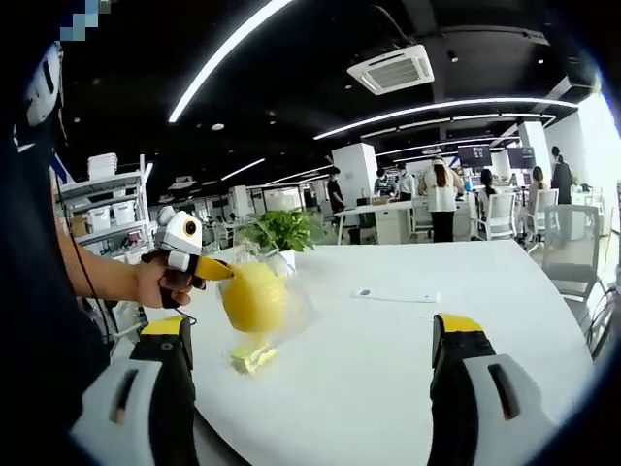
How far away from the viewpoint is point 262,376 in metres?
0.35

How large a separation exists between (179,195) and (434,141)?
304.66 inches

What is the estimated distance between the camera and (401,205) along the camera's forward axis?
10.366 ft

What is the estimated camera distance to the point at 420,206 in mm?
2953

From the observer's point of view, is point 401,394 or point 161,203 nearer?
point 401,394

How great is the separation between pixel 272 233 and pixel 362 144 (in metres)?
5.08

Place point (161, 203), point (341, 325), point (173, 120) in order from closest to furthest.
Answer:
point (341, 325) → point (173, 120) → point (161, 203)

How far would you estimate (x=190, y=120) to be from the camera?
2515mm

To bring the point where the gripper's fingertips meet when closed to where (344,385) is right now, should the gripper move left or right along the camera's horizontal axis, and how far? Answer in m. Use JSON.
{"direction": "right", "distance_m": 0.050}

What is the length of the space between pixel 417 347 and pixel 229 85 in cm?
299.3

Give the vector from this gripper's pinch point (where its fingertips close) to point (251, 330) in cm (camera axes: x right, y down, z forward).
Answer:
(-7.5, 5.1, 6.4)

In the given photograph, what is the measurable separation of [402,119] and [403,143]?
1567 millimetres

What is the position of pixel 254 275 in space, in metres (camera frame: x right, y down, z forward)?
(-0.059, 0.047, 0.203)

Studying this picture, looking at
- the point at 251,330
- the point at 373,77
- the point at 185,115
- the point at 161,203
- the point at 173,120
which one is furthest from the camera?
the point at 161,203

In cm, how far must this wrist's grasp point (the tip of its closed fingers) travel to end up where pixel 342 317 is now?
45.8

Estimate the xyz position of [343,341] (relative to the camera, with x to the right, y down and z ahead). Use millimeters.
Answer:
(75, 267, 434)

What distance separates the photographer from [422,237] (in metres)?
3.10

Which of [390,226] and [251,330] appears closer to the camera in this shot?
[251,330]

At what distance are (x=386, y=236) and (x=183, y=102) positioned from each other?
3532 millimetres

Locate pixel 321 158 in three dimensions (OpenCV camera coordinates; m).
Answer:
(0.288, -2.072, 5.712)

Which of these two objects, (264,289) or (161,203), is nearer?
(264,289)

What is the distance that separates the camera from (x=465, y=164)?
92.18 inches

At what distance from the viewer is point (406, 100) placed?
2923 mm

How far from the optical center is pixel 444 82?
212.1 centimetres

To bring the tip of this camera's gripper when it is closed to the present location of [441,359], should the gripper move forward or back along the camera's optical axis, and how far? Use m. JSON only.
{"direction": "back", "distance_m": 0.064}

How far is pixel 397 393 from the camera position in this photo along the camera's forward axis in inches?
9.60

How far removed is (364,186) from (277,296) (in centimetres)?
542.5
